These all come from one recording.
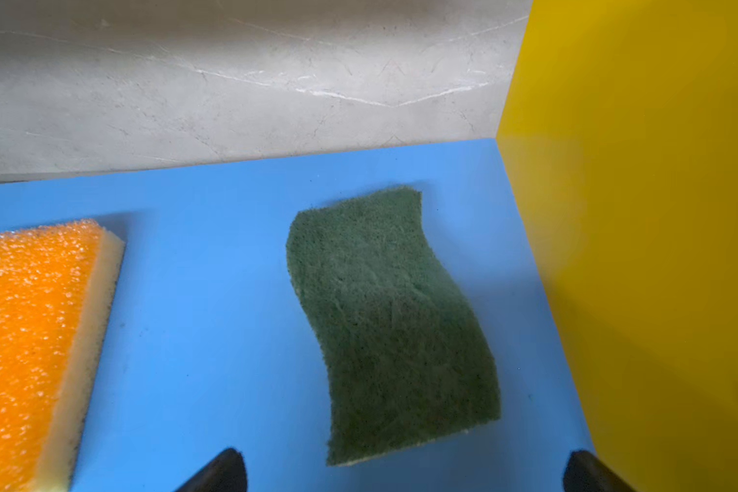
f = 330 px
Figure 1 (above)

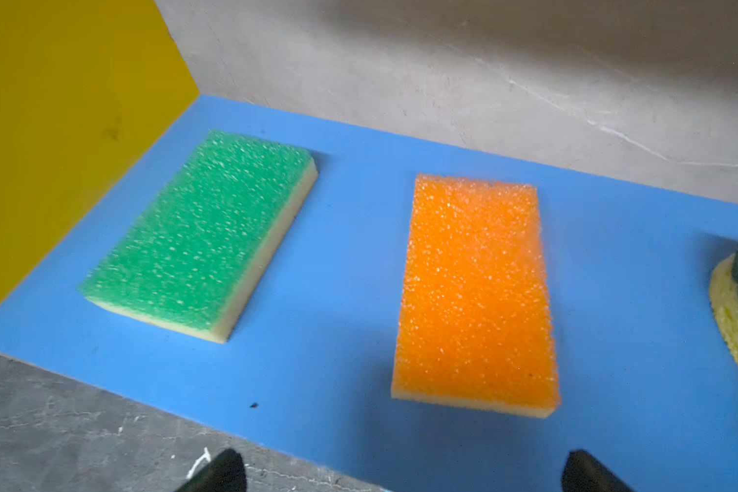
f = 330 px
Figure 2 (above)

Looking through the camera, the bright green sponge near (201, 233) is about 0.170 m away.
